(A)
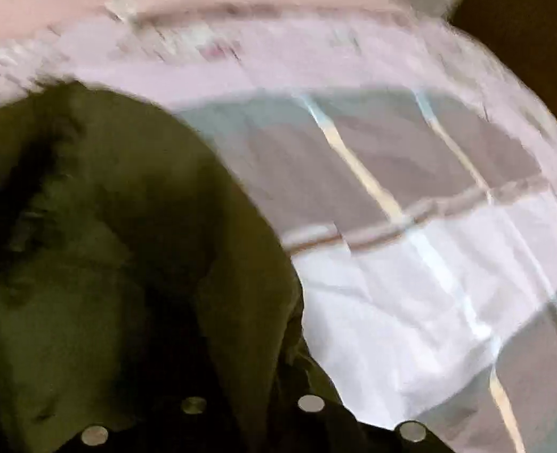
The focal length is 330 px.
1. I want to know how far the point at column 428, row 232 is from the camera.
30.7 centimetres
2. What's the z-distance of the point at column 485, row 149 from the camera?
44.6 centimetres
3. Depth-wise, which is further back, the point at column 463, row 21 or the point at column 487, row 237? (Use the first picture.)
The point at column 463, row 21
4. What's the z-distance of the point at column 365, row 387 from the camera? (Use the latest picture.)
20.4 centimetres
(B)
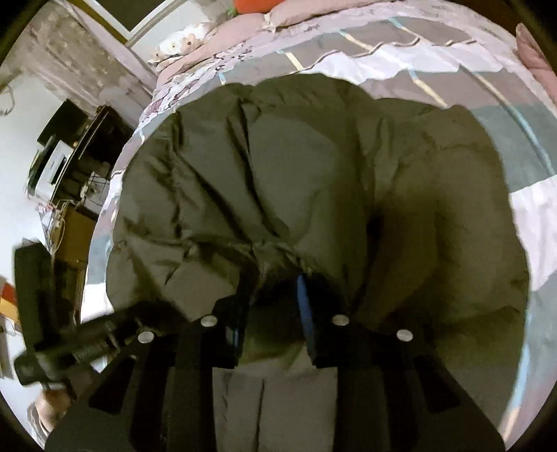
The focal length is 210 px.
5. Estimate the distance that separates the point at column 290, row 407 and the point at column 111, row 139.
200.7 centimetres
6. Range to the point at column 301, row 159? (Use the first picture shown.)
32.7 centimetres
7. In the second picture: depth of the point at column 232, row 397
17.7 centimetres
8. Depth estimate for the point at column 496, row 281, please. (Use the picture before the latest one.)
29.2 centimetres
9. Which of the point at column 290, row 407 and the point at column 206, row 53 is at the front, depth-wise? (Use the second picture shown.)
The point at column 290, row 407
